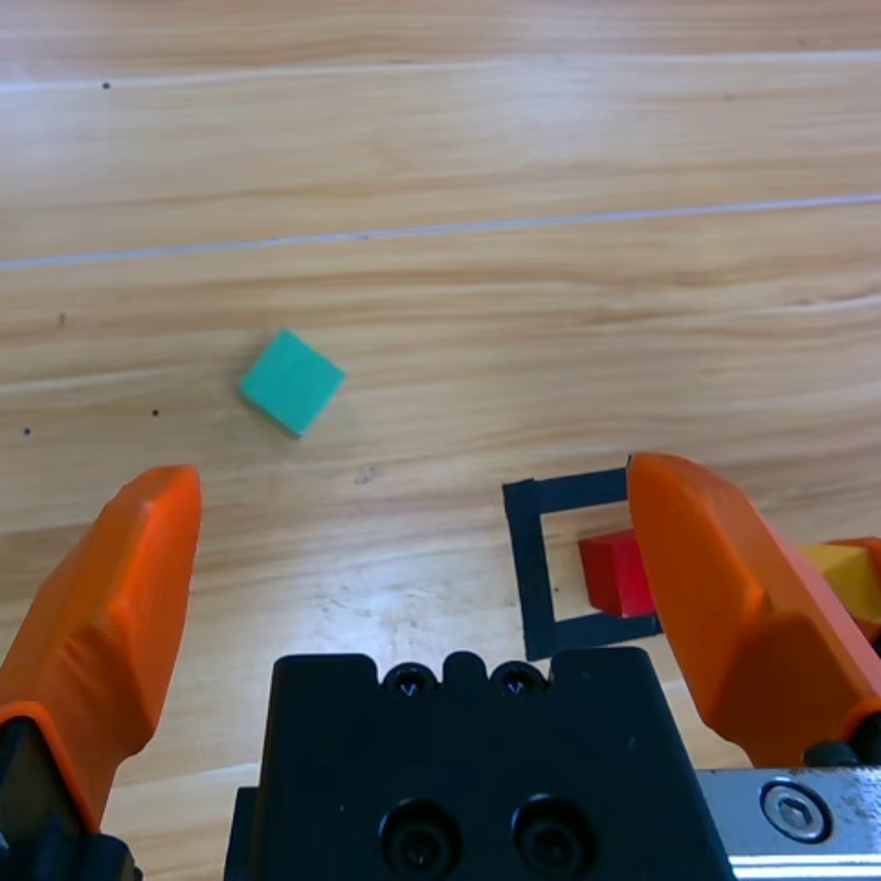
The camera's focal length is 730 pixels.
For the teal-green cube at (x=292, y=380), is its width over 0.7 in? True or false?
true
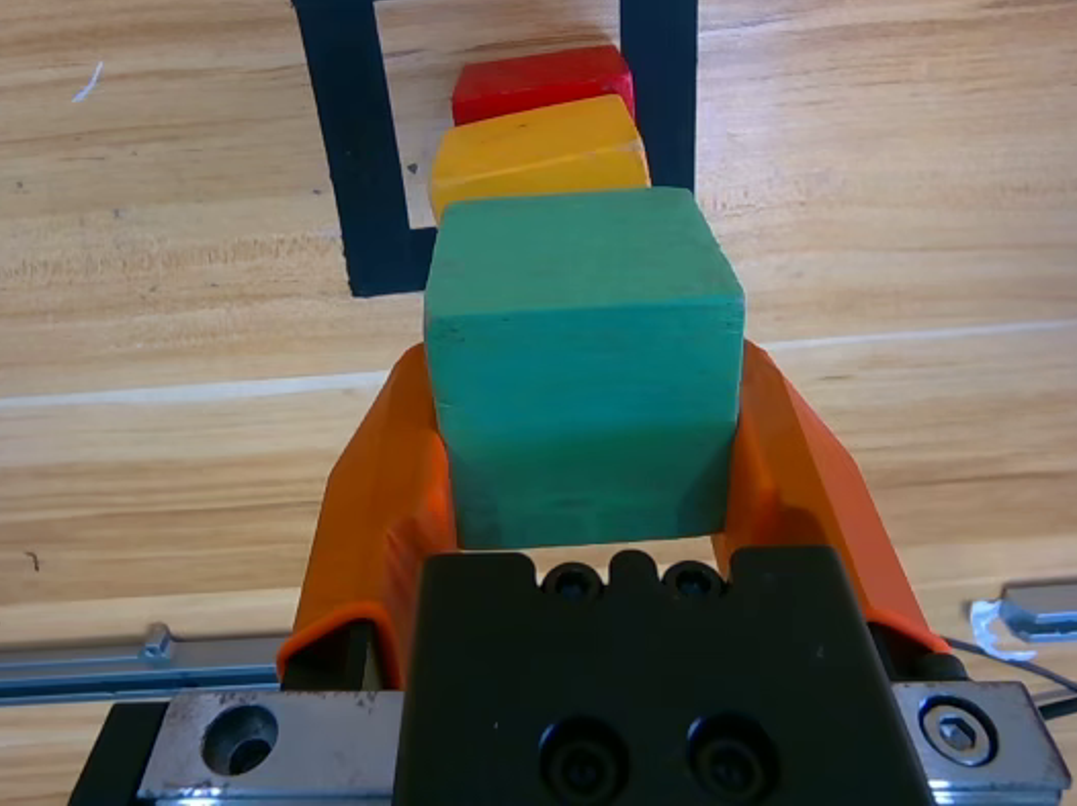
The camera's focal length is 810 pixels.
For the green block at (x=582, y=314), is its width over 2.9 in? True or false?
false
